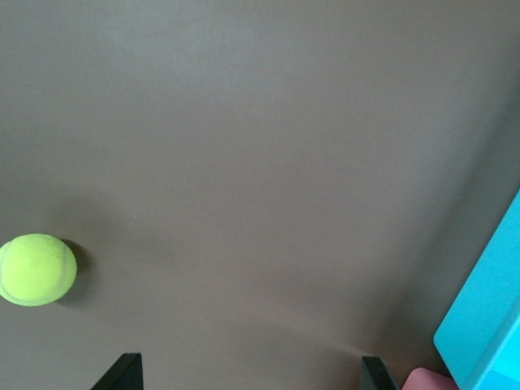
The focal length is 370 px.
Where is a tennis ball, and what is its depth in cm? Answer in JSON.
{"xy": [33, 270], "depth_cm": 32.4}
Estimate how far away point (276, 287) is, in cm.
37.6
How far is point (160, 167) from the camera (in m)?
0.356
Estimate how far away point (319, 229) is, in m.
0.365
